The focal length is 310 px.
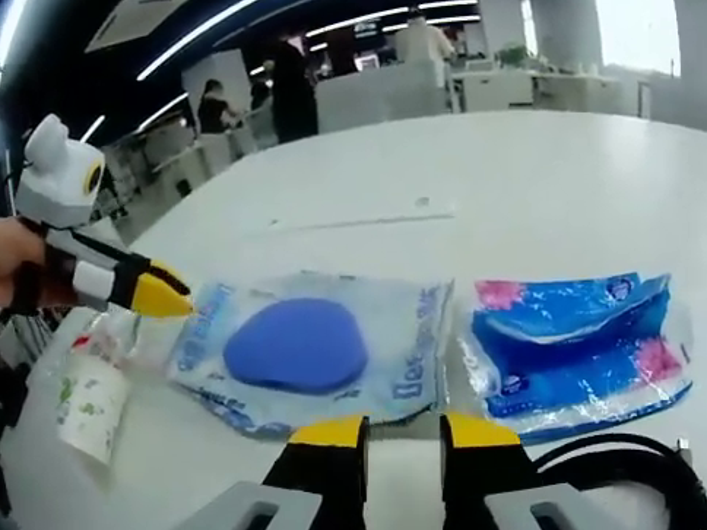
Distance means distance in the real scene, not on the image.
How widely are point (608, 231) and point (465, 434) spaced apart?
246 millimetres

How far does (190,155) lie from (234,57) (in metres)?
2.102

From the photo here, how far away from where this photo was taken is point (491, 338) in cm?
13.8

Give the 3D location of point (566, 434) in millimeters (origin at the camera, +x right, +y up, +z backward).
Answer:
(98, -81, -105)

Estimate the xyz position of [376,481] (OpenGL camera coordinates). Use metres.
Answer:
(0.007, -0.103, -0.122)

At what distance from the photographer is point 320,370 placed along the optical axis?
174 mm

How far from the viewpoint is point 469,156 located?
0.425 meters

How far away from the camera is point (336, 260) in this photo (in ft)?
0.946

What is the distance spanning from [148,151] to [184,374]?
5524 mm

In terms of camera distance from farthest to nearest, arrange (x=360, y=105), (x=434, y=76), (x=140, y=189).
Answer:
(x=140, y=189)
(x=360, y=105)
(x=434, y=76)

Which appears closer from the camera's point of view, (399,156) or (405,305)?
(405,305)

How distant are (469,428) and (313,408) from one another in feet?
0.320

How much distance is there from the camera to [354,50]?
2552mm

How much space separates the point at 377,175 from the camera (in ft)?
1.463

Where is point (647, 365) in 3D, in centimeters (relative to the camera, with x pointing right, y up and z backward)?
(15.8, -5.5, -10.4)

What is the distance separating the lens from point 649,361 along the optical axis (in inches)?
4.13

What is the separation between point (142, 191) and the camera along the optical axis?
13.530 ft

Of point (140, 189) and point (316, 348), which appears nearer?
point (316, 348)

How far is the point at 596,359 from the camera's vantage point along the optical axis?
121 mm

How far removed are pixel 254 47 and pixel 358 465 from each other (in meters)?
5.751

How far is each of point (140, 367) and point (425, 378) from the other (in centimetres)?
27.3

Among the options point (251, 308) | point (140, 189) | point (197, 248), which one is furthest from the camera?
point (140, 189)

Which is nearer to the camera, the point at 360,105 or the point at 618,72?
the point at 360,105
